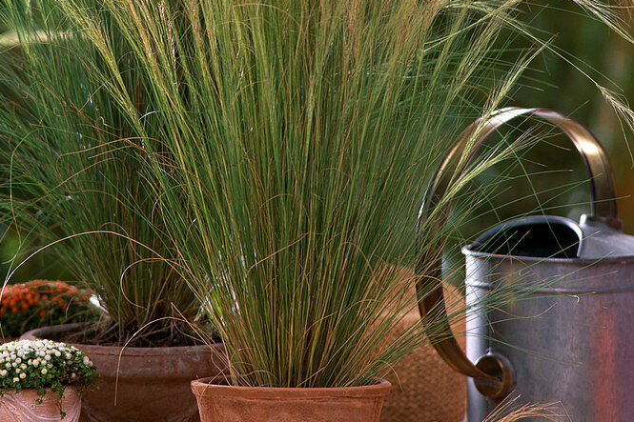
Prompt: Check if the wicker basket at (425, 389) is closer to camera than the dark bowl planter at (134, 414).
Response: No.

Prompt: the camera and the watering can handle more than 3 feet apart?
Response: Yes.

Prompt: Checking: how far is point (231, 66) from my camera right now?
Response: 5.1 feet.

Prompt: the camera and point (380, 73) more than 6.4 feet apart?
Response: No.

Prompt: Let me know whether point (258, 280) is farther from the camera than 3 feet.
Response: Yes.

Prompt: depth from camera for point (344, 239)
Response: 5.1 feet.

Prompt: What's the length of the vector from the dark bowl planter at (134, 414) to the wicker basket at (425, 389)?
Response: 1.6 feet.

